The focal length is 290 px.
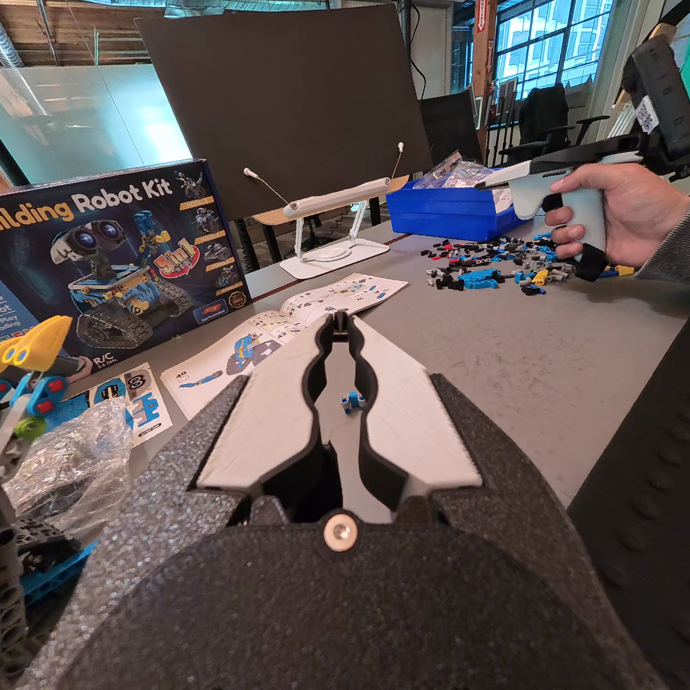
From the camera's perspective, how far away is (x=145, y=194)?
1.194 ft

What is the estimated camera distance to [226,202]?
1.531ft

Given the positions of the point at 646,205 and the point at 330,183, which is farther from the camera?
the point at 330,183

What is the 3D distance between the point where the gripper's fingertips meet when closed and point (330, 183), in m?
0.46

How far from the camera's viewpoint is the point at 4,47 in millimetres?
2544

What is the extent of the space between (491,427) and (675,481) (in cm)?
17.2

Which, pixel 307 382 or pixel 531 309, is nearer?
pixel 307 382

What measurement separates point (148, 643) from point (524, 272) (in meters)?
0.53

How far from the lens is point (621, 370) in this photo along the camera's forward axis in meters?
0.25

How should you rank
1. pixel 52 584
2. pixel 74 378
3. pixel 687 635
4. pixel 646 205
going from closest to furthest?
1. pixel 687 635
2. pixel 52 584
3. pixel 646 205
4. pixel 74 378

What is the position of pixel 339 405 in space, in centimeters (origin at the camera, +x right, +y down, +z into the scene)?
(-0.6, 5.8, 28.0)

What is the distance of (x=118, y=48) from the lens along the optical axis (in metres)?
2.96

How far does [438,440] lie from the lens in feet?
0.24

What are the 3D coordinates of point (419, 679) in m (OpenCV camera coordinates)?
(0.010, 0.043, 0.037)

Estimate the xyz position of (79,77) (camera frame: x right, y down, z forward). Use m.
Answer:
(-2.576, -2.601, 2.814)

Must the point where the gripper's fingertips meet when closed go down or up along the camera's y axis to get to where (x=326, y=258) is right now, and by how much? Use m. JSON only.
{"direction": "up", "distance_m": 0.177}

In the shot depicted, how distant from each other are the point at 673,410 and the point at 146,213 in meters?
0.55

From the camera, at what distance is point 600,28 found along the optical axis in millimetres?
4369

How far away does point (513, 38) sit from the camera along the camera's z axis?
15.816ft

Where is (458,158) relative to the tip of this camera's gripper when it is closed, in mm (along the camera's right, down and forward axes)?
(278, -442, 557)

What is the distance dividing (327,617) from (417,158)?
69.4 cm

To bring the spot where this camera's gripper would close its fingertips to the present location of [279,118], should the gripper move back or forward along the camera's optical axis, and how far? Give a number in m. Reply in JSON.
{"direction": "forward", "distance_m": 0.327}

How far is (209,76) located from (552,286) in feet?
1.94

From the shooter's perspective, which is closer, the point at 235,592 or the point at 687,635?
the point at 235,592

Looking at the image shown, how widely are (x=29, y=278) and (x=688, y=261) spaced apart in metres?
0.70

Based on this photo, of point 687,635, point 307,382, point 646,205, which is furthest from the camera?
point 646,205

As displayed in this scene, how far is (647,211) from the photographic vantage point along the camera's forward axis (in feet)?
0.93
